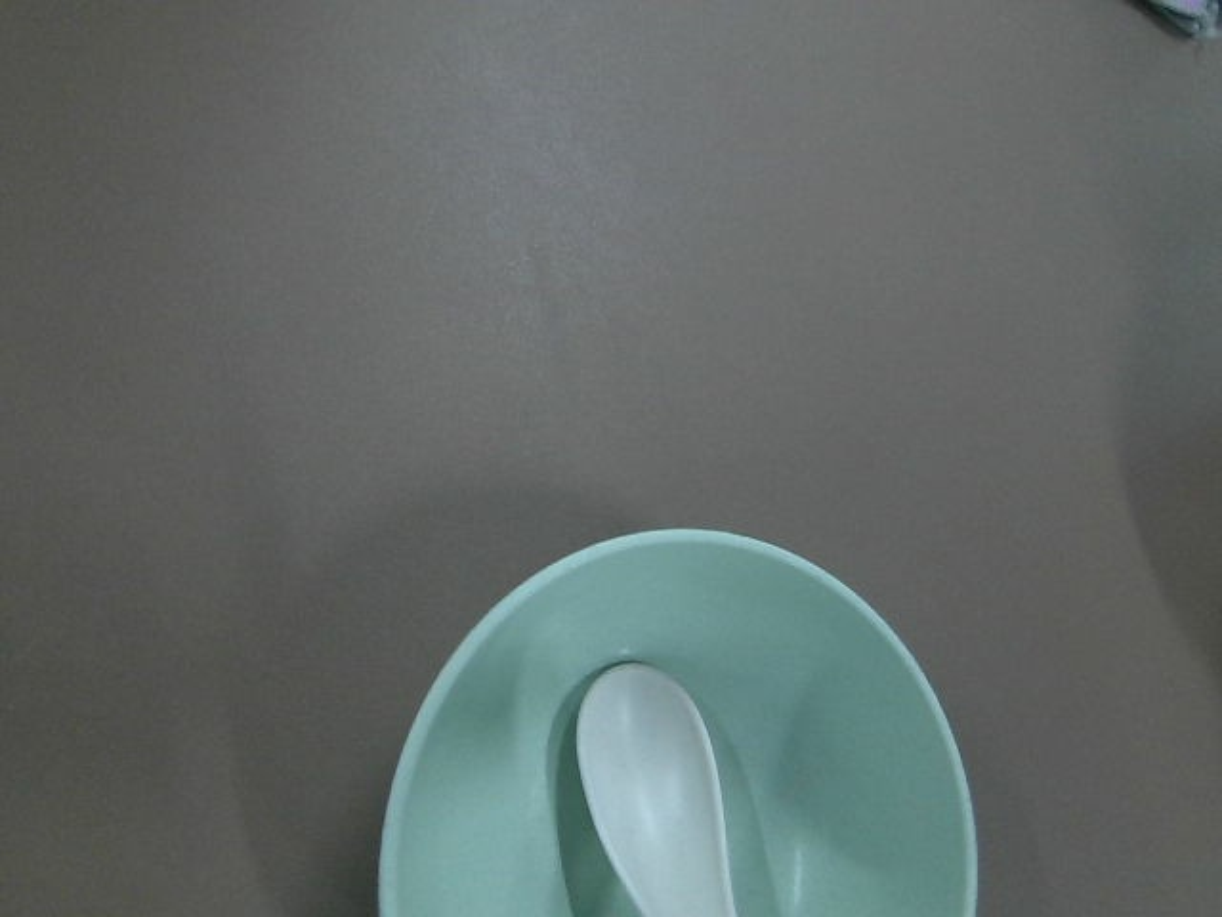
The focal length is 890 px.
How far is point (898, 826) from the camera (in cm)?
21.7
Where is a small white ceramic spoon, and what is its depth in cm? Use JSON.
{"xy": [646, 763], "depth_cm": 22.8}
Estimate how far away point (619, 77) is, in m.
0.304
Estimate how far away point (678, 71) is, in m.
0.314
